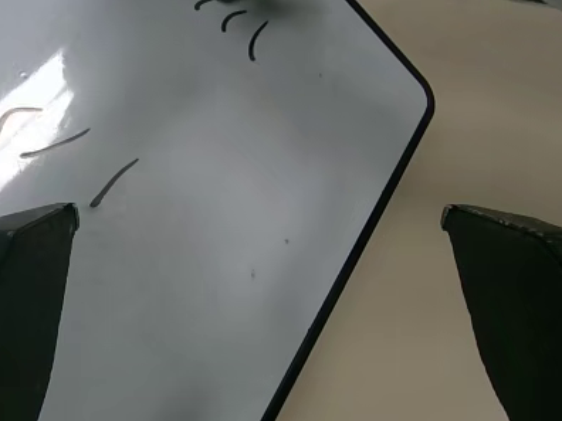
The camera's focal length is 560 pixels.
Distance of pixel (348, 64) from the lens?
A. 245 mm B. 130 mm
A. 245 mm
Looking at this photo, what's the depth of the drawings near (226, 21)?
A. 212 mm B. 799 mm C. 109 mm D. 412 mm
A. 212 mm
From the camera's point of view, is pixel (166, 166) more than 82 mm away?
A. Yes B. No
A. Yes
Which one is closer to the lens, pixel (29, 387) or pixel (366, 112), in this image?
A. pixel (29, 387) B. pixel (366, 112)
A. pixel (29, 387)
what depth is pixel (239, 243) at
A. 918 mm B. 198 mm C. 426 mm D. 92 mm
B. 198 mm
